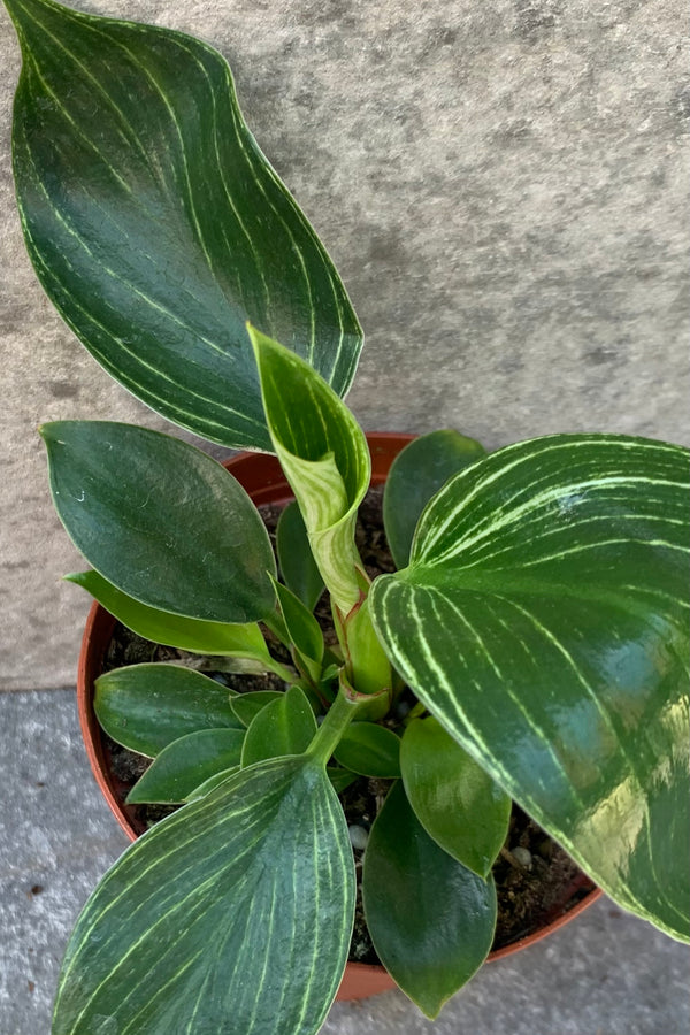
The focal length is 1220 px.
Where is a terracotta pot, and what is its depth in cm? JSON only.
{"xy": [91, 667], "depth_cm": 27.1}
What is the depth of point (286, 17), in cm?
21.3
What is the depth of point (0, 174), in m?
0.227
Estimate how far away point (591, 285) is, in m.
0.263
